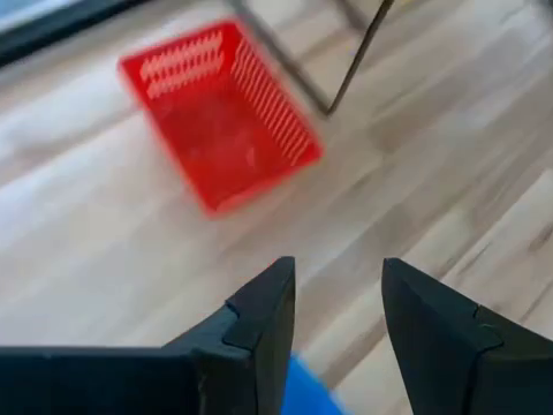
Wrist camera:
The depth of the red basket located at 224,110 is 37.7 cm.
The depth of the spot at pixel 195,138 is 36.5 cm.
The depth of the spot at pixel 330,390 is 32.8 cm.
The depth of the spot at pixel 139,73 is 33.3 cm.
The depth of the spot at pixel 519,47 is 46.6 cm.
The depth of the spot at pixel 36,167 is 34.0 cm.
